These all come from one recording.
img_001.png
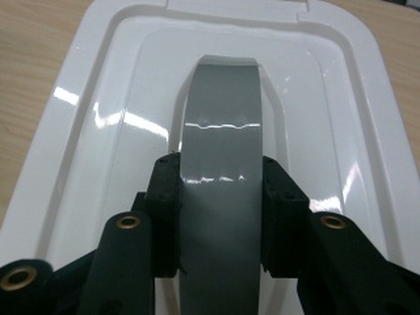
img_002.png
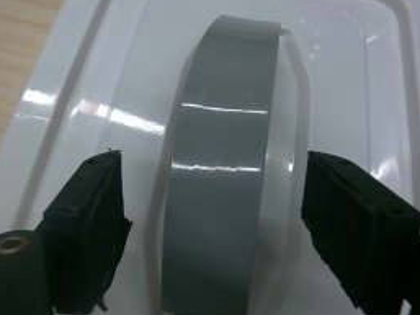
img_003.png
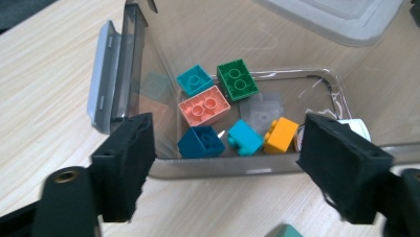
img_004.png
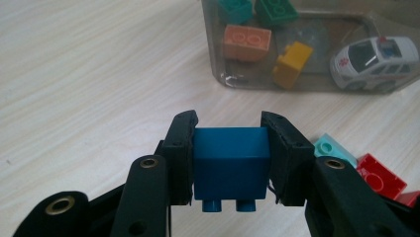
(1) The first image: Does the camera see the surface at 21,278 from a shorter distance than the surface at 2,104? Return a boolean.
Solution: True
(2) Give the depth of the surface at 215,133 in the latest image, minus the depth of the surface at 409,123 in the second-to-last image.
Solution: -0.154 m
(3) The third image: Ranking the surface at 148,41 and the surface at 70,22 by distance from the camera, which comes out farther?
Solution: The surface at 70,22
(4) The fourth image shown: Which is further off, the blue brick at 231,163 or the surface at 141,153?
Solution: The surface at 141,153
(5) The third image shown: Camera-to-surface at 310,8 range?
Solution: 0.320 m
